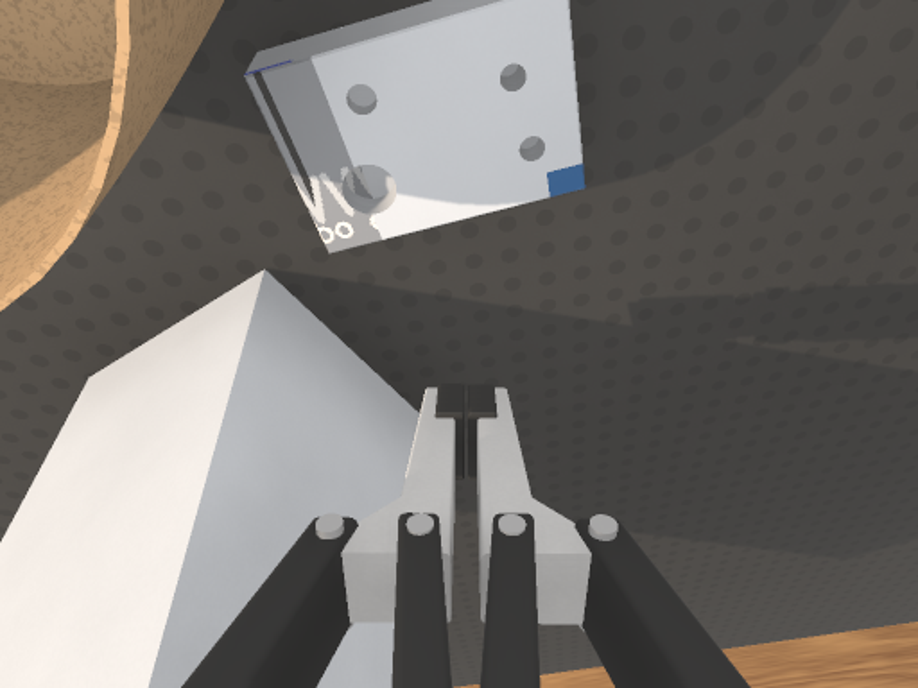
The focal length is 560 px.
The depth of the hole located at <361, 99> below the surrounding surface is 0.5 cm.
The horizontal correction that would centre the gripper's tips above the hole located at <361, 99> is 6.9 cm.
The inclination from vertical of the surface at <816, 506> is 90°.
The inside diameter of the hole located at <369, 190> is 1.4 cm.
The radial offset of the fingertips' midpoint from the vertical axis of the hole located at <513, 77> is 7.1 cm.
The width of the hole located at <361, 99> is 0.7 cm.
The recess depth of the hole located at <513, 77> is 1.0 cm.
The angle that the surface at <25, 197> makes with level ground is 88°.
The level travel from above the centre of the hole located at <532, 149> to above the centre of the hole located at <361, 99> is 4.2 cm.
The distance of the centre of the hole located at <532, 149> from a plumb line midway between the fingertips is 5.7 cm.
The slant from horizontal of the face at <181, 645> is 90°.
